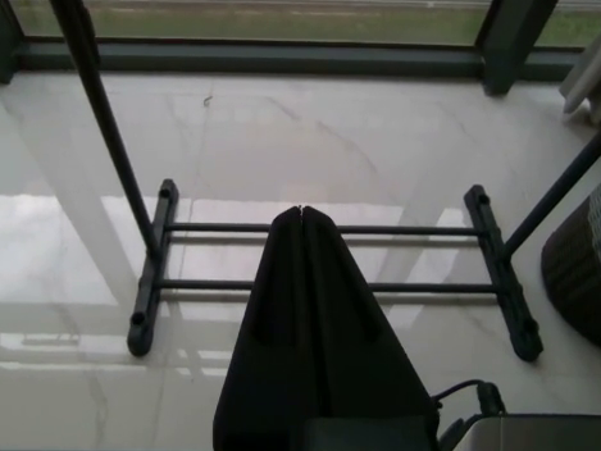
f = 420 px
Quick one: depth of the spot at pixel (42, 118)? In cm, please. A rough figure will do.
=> 109cm
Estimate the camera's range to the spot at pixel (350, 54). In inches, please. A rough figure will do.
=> 50in
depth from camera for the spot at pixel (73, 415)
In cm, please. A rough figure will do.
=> 66cm
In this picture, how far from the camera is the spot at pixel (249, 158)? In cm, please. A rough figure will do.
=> 106cm
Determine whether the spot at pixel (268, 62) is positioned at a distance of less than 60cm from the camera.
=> no
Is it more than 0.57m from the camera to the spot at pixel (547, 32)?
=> yes
